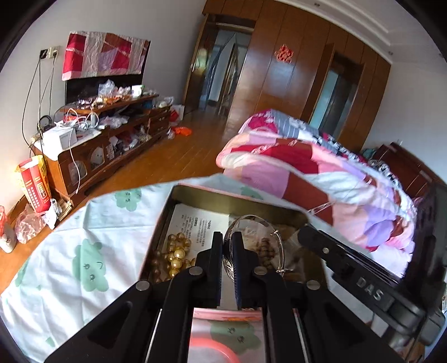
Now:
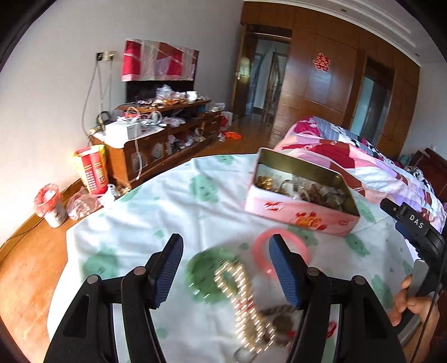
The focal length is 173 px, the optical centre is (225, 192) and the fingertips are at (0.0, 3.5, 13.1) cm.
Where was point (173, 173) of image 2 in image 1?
[58, 237]
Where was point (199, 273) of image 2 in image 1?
out of view
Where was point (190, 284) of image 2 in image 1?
out of view
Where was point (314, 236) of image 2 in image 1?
[254, 333]
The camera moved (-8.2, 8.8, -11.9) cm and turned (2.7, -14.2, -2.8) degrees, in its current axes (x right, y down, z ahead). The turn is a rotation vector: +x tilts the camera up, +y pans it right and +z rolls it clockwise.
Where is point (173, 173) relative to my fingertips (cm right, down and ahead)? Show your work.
In image 1: (58, 237)
Lens distortion: too large to triangulate
Estimated depth ≈ 29.6 cm
Right of the camera ≈ -9.3 cm
Down from the camera ≈ -3.4 cm
Offset = (right, down, depth) - fingertips = (-9.3, -3.4, 29.6) - (0.0, 3.5, 13.1) = (-9.3, -6.9, 16.5) cm
Between the fingers? no
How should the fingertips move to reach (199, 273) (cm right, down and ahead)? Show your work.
In image 1: out of view, so can't triangulate
Estimated depth ≈ 15.7 cm
Right of the camera ≈ -2.6 cm
Down from the camera ≈ 8.1 cm
Offset = (right, down, depth) - fingertips = (-2.6, 8.1, 15.7) - (0.0, 3.5, 13.1) = (-2.6, 4.6, 2.6) cm
Between the fingers? no
